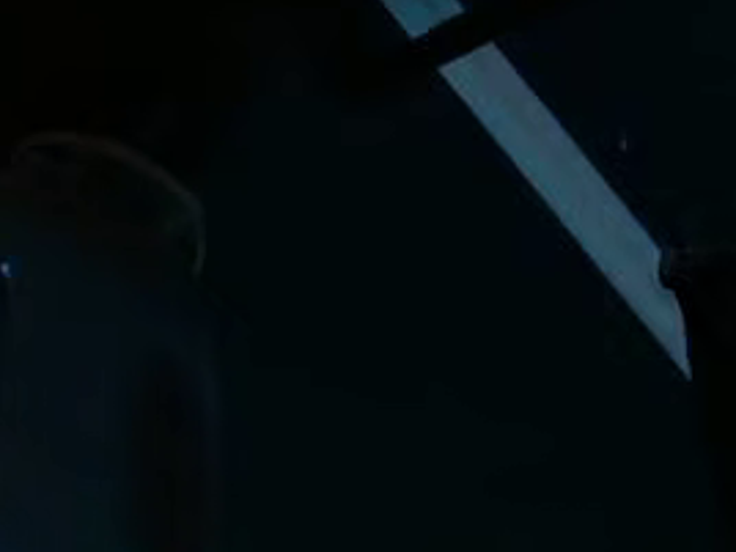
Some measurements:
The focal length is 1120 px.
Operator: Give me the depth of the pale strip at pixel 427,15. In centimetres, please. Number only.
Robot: 63.7
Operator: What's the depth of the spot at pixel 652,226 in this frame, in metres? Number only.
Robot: 0.700
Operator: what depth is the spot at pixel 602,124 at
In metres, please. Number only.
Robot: 0.673
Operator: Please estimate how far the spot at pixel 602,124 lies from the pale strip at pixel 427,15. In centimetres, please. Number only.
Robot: 12.6
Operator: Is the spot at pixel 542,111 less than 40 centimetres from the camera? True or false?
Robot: false
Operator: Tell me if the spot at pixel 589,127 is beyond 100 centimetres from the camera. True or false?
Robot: false
